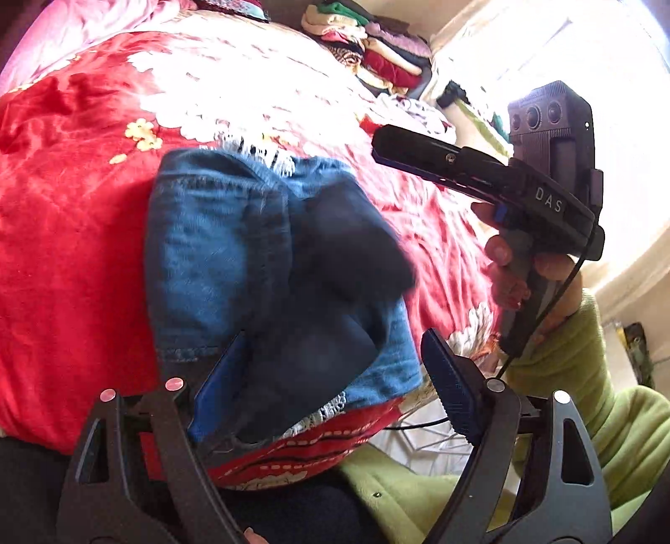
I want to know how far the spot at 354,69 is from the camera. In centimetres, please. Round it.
132 cm

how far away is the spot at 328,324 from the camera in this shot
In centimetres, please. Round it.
13 cm

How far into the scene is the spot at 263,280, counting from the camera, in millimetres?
132 mm

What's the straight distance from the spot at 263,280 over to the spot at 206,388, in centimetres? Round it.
7 cm

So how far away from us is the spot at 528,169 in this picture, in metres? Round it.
0.09 m

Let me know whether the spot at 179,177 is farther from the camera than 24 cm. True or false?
False

